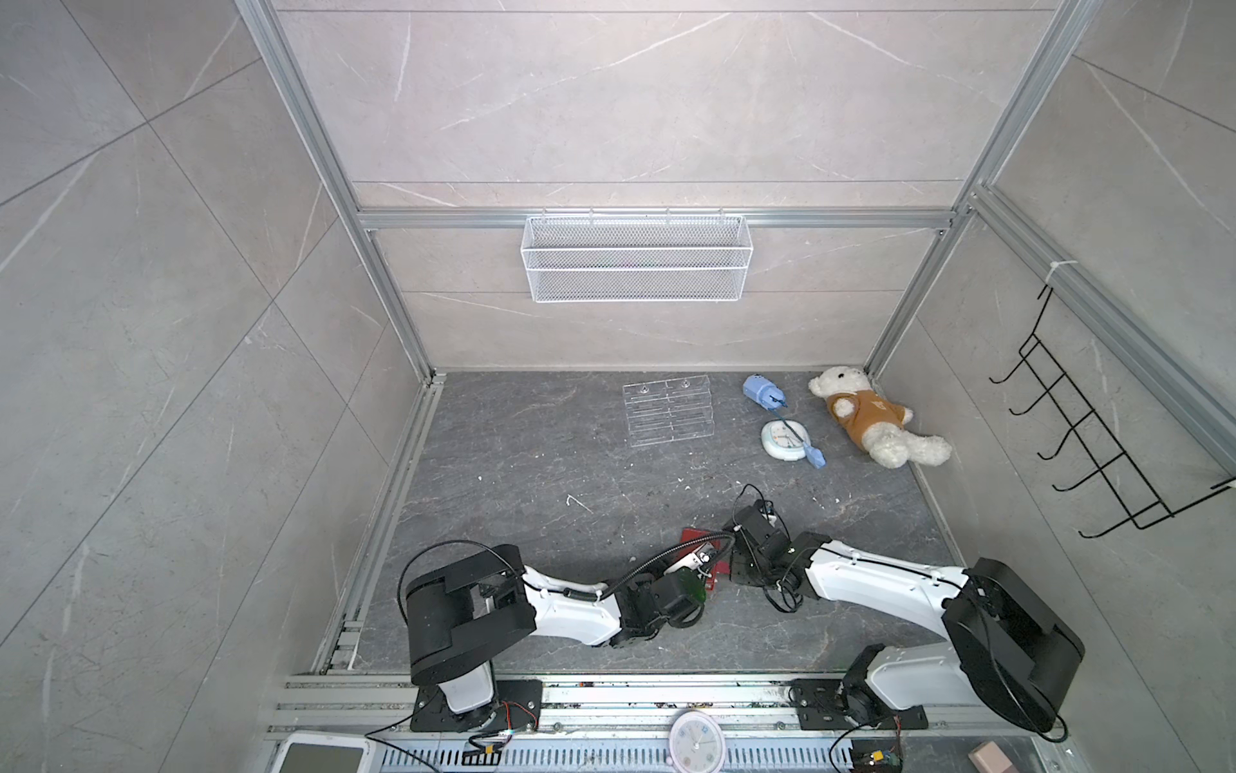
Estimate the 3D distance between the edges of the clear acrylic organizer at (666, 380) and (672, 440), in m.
0.142
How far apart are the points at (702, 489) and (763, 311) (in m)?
0.459
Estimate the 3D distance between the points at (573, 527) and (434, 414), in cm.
47.7
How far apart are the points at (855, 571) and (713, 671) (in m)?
0.360
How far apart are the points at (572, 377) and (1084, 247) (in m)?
0.993
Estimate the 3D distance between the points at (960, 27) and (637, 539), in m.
1.003
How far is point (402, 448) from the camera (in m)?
1.141
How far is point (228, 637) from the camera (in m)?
0.662
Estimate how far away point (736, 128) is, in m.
0.823
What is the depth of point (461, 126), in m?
0.821
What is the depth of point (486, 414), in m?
1.140
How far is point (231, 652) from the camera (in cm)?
66.8
